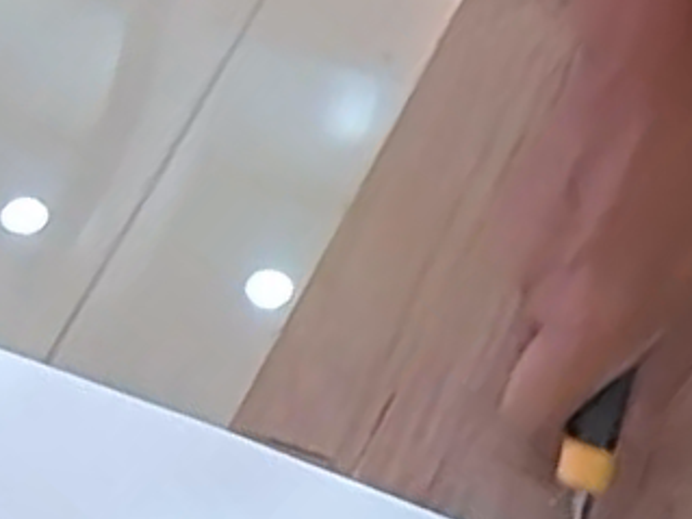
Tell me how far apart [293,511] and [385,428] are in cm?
5.1

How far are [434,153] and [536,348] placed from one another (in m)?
0.14

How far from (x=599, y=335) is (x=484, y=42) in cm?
22.7

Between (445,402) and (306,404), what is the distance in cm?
4.9

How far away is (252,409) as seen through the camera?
459 millimetres

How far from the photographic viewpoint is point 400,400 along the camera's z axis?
46.6 cm

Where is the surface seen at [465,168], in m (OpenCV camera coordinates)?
(0.049, -0.038, 0.537)

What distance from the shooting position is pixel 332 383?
18.45 inches

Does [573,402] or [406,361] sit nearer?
[573,402]

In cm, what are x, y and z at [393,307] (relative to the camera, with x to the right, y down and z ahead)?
(1.8, 1.8, 49.0)

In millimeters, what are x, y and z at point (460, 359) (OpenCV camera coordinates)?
(42, 36, 478)

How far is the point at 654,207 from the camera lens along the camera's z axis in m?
0.39

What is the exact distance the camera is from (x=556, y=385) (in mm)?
415

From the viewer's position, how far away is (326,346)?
1.566 feet

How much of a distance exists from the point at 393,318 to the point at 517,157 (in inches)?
4.04

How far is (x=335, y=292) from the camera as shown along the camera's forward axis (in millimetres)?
491

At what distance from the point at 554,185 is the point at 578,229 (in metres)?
0.13

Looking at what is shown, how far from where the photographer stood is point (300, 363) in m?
0.47

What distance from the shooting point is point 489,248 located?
0.51 m
